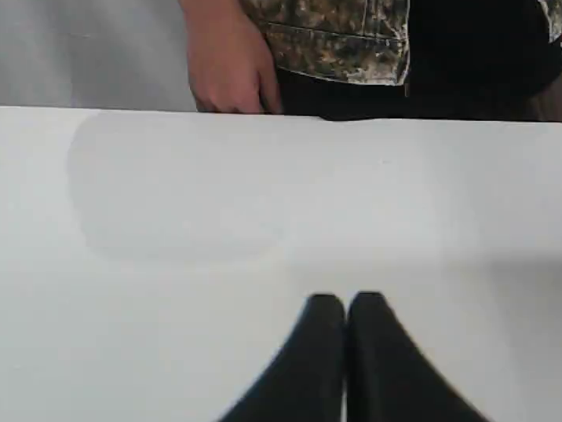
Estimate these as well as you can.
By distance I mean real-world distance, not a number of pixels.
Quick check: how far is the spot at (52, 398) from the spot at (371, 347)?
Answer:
about 31 cm
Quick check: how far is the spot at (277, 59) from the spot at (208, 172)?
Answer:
about 17 cm
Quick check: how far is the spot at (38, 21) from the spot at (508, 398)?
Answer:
about 106 cm
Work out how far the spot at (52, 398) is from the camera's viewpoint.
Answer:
about 37 cm
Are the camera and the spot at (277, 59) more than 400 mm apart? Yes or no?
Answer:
yes
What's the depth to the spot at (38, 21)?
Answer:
about 120 cm
